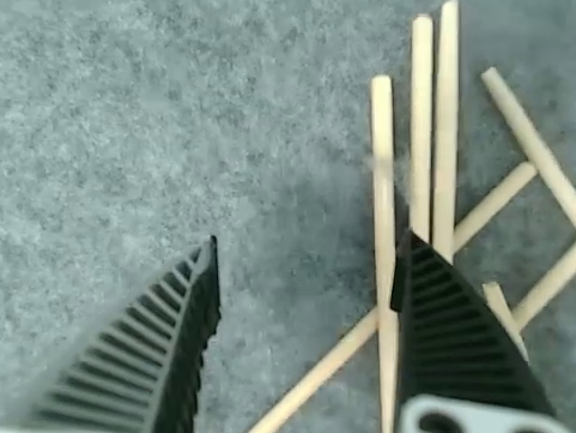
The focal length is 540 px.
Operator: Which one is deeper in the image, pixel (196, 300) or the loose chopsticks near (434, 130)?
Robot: the loose chopsticks near (434, 130)
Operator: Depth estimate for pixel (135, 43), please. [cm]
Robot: around 16.0 centimetres
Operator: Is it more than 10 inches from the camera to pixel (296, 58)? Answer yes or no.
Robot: no
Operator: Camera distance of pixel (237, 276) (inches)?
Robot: around 6.9 inches
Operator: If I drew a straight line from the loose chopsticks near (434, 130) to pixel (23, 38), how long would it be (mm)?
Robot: around 127 millimetres
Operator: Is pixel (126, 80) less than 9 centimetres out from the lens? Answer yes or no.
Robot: no
